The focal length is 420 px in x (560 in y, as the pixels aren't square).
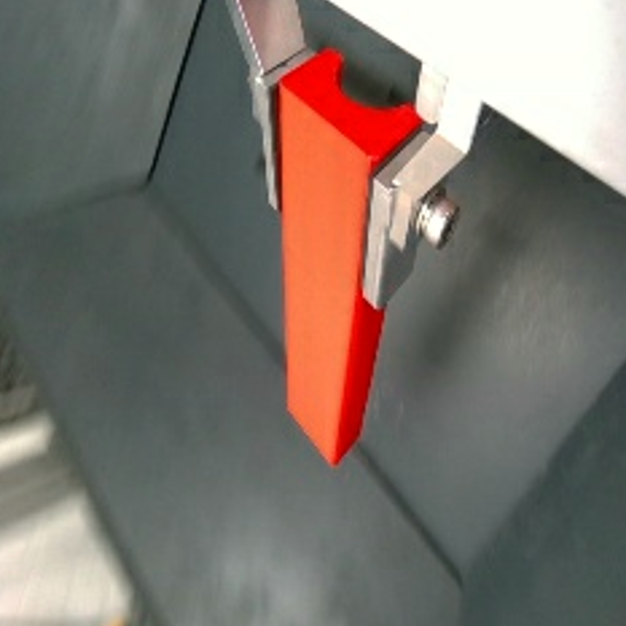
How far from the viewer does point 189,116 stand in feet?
1.668

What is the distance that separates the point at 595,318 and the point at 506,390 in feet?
0.247

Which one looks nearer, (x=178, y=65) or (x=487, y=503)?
(x=487, y=503)

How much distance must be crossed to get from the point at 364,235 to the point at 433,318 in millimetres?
257

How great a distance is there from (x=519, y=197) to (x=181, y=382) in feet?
1.128

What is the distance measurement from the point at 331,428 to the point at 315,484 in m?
0.203

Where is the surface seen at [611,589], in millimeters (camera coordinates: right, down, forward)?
(182, 127, 252)

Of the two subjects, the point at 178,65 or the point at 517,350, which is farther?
the point at 178,65

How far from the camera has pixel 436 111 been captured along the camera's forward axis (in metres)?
0.107

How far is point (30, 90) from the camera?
1.619 feet

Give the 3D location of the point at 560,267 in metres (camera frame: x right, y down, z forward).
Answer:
(0.187, -0.026, 0.312)

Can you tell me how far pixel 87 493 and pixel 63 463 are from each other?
8.7 centimetres

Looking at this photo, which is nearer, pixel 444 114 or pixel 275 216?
pixel 444 114

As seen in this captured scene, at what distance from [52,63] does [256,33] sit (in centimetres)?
49.1

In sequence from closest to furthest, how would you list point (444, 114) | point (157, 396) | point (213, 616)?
point (444, 114) < point (213, 616) < point (157, 396)

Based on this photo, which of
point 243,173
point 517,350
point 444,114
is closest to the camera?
point 444,114

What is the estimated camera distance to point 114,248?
51.3 cm

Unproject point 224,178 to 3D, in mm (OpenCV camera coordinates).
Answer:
(-102, -117, 485)

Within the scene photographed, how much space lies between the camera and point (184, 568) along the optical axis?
37.2cm

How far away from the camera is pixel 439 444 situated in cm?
37.0

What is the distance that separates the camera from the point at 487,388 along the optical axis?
13.59 inches

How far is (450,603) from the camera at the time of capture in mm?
352

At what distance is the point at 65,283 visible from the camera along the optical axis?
49.5cm
